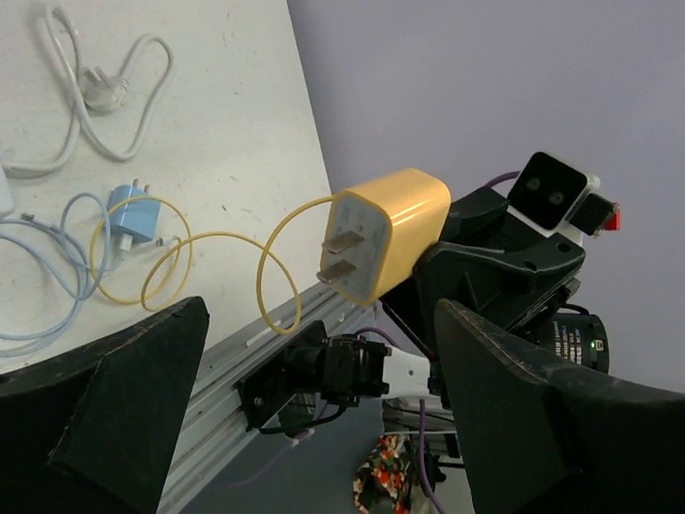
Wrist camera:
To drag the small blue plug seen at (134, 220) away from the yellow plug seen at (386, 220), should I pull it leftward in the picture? yes
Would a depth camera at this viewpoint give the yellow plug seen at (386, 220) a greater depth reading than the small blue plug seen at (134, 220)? no
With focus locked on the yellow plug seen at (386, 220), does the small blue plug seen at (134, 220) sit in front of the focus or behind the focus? behind the focus
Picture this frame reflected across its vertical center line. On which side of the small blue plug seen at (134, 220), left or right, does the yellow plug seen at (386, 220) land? left
